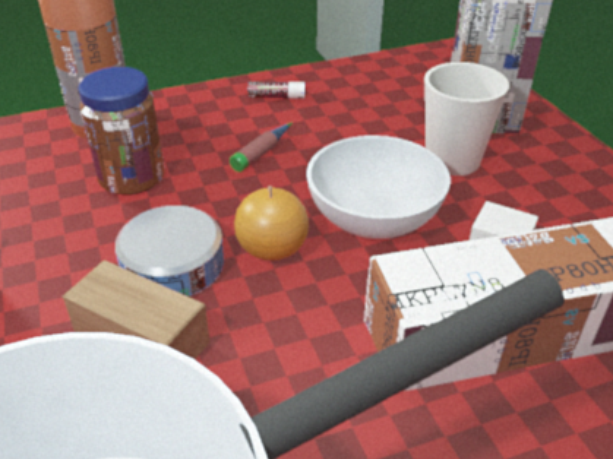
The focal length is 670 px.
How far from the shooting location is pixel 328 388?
0.31 metres

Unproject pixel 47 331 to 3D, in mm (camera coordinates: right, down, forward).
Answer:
(-196, 77, 499)

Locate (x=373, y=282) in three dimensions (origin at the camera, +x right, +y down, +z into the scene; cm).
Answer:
(4.7, 3.7, 46.8)

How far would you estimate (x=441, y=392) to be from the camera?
46.0cm

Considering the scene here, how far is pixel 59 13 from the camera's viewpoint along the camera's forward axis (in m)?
0.62

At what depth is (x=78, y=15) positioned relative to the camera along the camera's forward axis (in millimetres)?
619

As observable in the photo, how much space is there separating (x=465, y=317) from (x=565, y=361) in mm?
192

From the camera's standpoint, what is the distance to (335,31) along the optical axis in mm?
2181

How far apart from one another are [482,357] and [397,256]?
0.290ft

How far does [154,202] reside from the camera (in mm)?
622

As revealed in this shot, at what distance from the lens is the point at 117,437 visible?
40.1 centimetres

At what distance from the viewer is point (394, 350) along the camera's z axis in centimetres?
32.4
